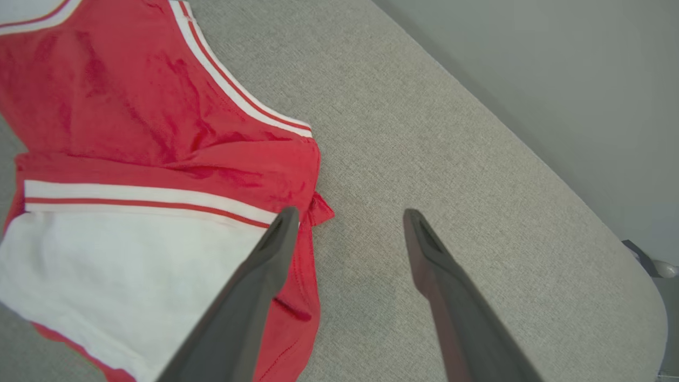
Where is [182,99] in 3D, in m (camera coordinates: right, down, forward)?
(-0.119, -0.070, 0.199)

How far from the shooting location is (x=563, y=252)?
261 millimetres

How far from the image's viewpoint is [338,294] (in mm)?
212

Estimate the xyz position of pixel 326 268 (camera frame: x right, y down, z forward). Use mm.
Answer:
(-10, 62, 212)

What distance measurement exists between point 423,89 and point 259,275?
24.3 centimetres

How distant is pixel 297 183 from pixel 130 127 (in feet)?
0.406

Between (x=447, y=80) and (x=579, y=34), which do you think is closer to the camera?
(x=447, y=80)

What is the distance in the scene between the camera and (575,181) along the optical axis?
0.459 meters

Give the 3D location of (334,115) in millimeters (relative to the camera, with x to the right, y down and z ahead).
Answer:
(-4, -65, 229)

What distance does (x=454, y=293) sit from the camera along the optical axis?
0.070 m

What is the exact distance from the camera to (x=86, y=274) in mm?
146

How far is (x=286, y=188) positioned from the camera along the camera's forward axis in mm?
193

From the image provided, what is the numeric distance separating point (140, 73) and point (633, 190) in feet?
2.123

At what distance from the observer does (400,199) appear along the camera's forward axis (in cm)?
23.0

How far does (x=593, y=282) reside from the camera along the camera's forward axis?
0.867 ft

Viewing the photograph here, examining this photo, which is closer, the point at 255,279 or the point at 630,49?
the point at 255,279

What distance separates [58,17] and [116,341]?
24.6 cm

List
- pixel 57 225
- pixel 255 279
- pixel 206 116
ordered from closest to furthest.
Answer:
1. pixel 255 279
2. pixel 57 225
3. pixel 206 116

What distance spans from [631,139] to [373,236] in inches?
15.96

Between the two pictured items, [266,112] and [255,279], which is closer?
[255,279]

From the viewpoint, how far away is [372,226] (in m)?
0.222

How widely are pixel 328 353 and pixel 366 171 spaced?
0.488ft

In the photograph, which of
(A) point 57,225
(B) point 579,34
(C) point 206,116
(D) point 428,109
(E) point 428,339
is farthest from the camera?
(B) point 579,34
